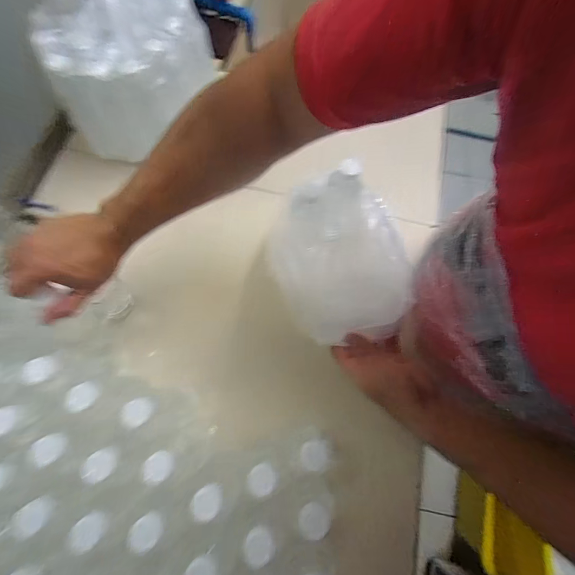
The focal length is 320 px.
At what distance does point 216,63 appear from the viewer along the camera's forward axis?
771 millimetres

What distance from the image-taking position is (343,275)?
46.9 cm

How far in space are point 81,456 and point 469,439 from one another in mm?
428

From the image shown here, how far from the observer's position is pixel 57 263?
0.332 m

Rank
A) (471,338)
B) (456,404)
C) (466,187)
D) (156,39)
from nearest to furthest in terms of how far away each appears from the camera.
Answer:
(471,338)
(456,404)
(156,39)
(466,187)

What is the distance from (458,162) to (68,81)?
0.647 m

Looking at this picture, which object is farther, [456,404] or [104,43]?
[104,43]

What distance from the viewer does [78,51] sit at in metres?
0.495

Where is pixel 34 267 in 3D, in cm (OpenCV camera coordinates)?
(-25.3, -2.0, 32.1)

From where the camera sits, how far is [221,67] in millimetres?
784

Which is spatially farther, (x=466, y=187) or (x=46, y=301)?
(x=466, y=187)

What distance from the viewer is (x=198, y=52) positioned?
54.1cm

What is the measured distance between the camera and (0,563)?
0.296 metres

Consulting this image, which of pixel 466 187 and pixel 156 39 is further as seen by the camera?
pixel 466 187

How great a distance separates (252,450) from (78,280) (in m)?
0.323

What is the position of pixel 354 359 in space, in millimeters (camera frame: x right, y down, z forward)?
(84, 91, 403)

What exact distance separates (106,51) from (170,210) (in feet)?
1.150

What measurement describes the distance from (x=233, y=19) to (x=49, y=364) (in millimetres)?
893

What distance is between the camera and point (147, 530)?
30.1 cm

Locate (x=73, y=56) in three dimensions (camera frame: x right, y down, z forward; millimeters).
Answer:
(-326, -351, 488)

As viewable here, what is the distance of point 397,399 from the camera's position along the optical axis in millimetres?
382

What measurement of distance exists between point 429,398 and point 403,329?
0.083 metres

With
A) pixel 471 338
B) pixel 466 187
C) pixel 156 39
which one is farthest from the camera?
pixel 466 187
